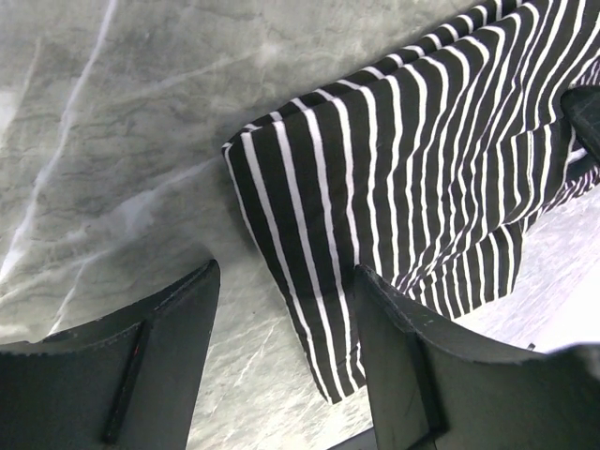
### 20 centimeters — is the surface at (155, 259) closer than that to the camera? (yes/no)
Yes

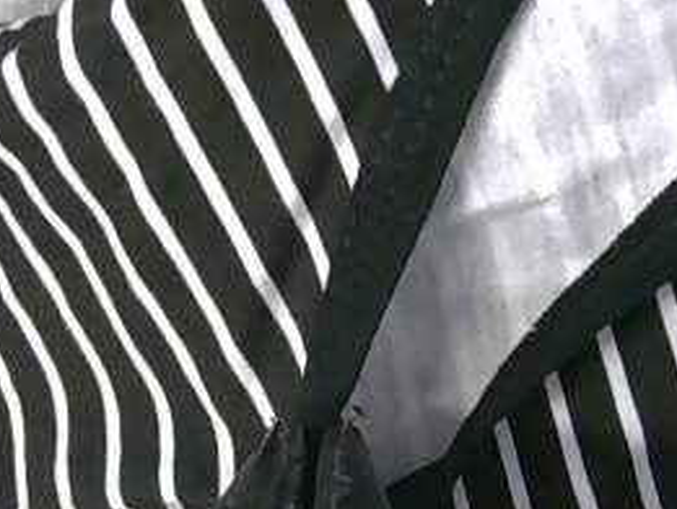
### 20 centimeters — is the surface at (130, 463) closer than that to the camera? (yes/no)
Yes

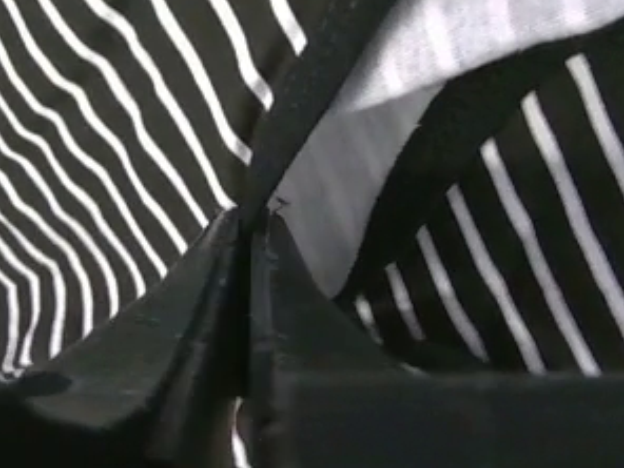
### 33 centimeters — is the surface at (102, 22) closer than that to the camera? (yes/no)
Yes

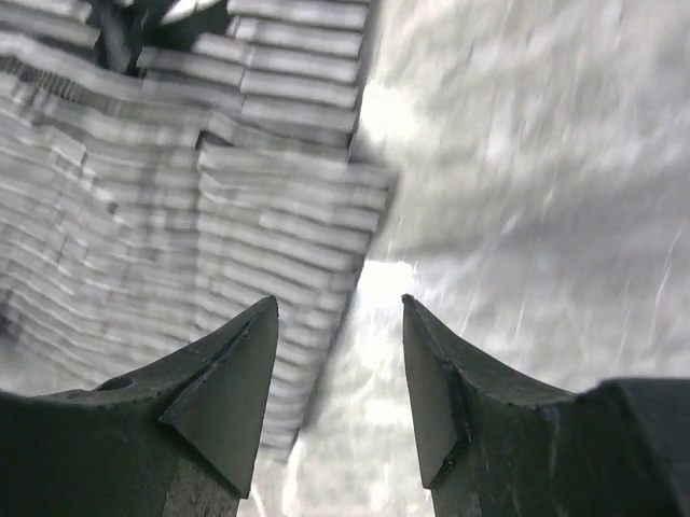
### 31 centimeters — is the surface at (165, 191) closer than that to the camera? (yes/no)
Yes

